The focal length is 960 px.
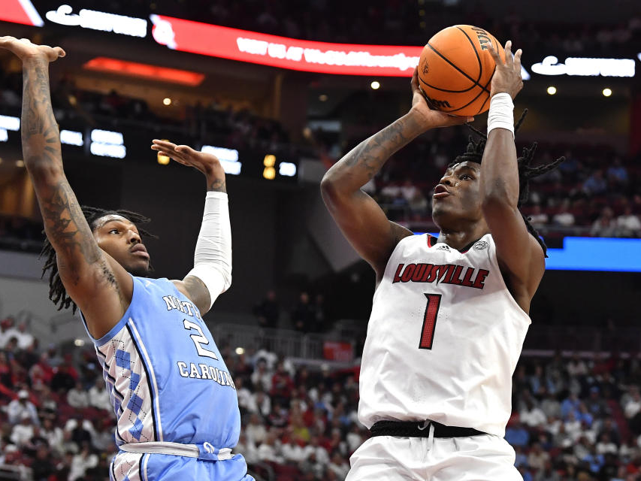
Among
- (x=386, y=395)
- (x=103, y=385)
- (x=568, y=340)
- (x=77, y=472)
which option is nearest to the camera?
(x=386, y=395)

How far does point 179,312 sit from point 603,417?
1479 cm

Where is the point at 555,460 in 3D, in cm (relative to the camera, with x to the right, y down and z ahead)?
(381, 356, 1561)

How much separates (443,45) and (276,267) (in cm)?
2303

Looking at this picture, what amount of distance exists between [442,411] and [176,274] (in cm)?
2244

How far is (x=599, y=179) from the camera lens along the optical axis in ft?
77.6

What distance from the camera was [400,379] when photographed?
385cm

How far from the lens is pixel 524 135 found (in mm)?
27882

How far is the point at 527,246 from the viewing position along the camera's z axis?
12.5 feet

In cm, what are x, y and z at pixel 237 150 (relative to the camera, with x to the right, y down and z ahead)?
(-210, -226, 2420)

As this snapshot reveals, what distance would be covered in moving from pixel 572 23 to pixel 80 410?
20.1 m

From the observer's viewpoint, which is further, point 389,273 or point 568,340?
point 568,340

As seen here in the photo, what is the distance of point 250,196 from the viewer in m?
27.0

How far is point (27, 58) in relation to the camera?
12.4ft

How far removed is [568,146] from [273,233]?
340 inches

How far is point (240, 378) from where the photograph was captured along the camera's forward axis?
17.3 m

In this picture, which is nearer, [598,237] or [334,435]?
[334,435]

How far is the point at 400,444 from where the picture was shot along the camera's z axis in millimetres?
3776

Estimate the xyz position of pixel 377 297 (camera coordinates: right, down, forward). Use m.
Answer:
(0.25, 0.25, 4.16)

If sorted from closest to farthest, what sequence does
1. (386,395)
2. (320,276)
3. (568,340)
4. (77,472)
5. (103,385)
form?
(386,395)
(77,472)
(103,385)
(568,340)
(320,276)

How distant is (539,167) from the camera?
4.26m

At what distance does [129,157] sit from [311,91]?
770 centimetres
